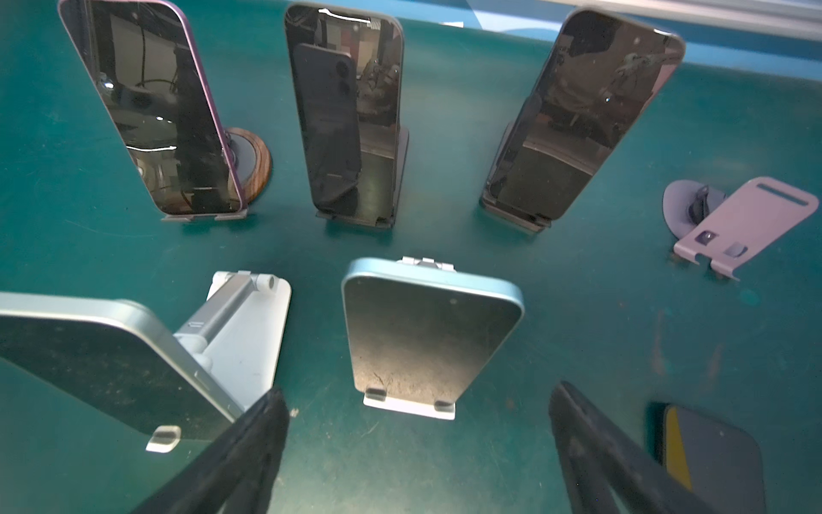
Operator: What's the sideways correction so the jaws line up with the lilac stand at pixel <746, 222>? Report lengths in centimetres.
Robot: right 29.9 cm
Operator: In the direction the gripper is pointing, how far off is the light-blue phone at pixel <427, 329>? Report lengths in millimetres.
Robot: roughly 37 mm
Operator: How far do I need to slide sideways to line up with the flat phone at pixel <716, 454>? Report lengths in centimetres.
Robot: right 24.2 cm
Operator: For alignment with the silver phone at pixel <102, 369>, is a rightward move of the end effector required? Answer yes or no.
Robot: no
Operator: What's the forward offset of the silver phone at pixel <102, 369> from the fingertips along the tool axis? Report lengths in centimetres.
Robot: roughly 2.4 cm
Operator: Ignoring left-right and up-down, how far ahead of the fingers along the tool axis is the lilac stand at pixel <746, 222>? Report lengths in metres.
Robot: roughly 0.178 m
